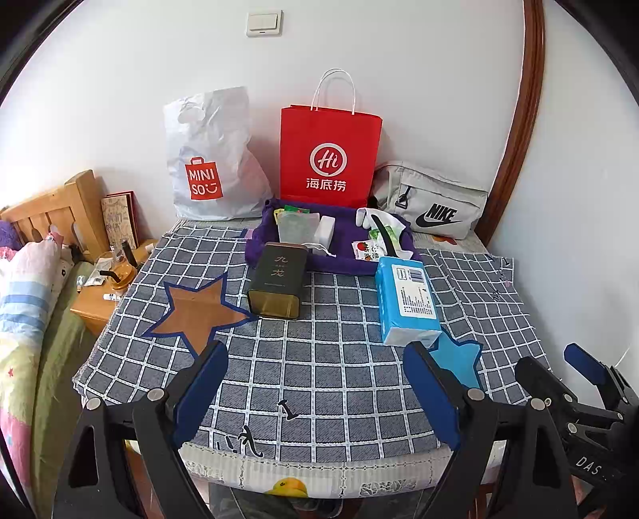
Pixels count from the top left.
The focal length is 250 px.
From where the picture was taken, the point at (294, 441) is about 25.5 cm away.
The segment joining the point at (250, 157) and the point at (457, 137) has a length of 60.7 cm.
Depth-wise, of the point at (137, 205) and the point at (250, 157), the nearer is the point at (250, 157).
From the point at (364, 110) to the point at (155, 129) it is 61.7 cm.
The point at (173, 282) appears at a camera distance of 41.3 cm.
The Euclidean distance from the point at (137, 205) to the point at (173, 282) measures 54.6 cm.
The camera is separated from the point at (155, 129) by 52.6 cm.
